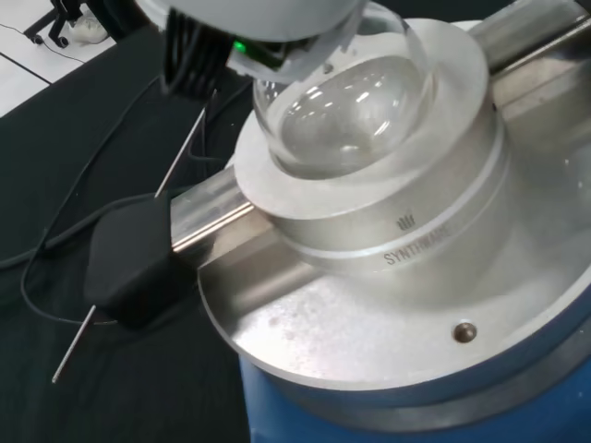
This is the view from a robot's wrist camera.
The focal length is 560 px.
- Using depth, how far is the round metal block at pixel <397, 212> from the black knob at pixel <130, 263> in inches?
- 3.3 in
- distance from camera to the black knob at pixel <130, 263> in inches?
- 6.9 in
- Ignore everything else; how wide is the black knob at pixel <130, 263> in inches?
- 1.2 in
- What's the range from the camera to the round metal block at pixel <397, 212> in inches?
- 5.7 in
